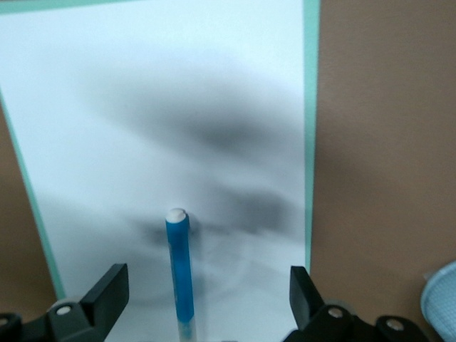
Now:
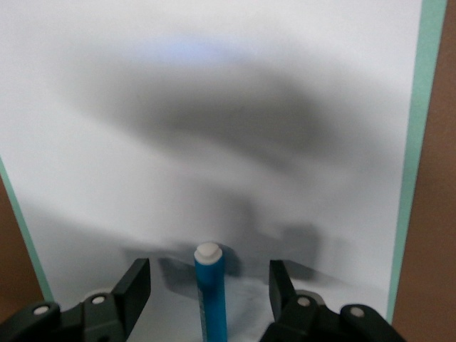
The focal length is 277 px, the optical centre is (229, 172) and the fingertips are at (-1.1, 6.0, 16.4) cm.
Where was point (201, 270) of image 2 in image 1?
[169, 233]
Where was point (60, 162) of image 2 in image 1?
[66, 152]
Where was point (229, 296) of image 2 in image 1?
[193, 251]
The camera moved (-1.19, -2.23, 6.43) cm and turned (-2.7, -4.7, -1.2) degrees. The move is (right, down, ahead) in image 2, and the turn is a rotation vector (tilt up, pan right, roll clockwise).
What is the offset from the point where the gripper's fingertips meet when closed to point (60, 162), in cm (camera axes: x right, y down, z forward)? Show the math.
In image 1: (66, 152)
Lens distortion: small
Without the rotation = (66, 152) rotated by (2.7, 4.7, 1.2) degrees = (95, 137)
Parallax in x = 95 - 60 = 35 px
Pixels from centre = 95 - 229 = -134 px
Depth = (focal length * move right - pixels from centre * move ahead) / parallax = (277 * (-1.19) - (-134) * 6.43) / 35 = (-329.63 - (-861.62)) / 35 = 531.99 / 35 = 15.2 cm
Right of the camera = (x - centre x) * depth / focal length = (60 - 229) * 15.2 / 277 = -9.3 cm
Down from the camera = (y - centre y) * depth / focal length = (162 - 172) * 15.2 / 277 = -0.5 cm
Offset = (right, down, depth) - fingertips = (-9.3, -0.5, 15.2) - (-1.1, 6.0, 16.4) = (-8.2, -6.5, -1.2) cm
Between the fingers? no
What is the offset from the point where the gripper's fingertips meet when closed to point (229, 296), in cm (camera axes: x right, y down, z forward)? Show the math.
In image 1: (193, 251)
Lens distortion: small
Without the rotation = (193, 251) rotated by (2.7, 4.7, 1.2) degrees = (215, 236)
Parallax in y = 236 - 296 = -60 px
Pixels from centre = 236 - 172 = 64 px
Depth = (focal length * move down - pixels from centre * move ahead) / parallax = (277 * (-2.23) - 64 * 6.43) / (-60) = (-617.71 - 411.52) / (-60) = -1029.23 / (-60) = 17.2 cm
Right of the camera = (x - centre x) * depth / focal length = (229 - 229) * 17.2 / 277 = 0.0 cm
Down from the camera = (y - centre y) * depth / focal length = (296 - 172) * 17.2 / 277 = 7.7 cm
Offset = (right, down, depth) - fingertips = (0.0, 7.7, 17.2) - (-1.1, 6.0, 16.4) = (1.1, 1.7, 0.8) cm
Between the fingers? no
